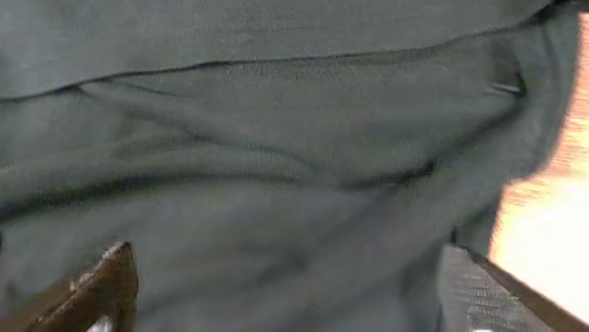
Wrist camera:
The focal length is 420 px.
Query: Along the approach direction, how far must the gripper still advance to reach the garment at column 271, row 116? (Unit: cm) Return JSON.
Result: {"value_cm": 10.6}
Query: Align with the garment: left or right? Return JSON.
Result: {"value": "left"}
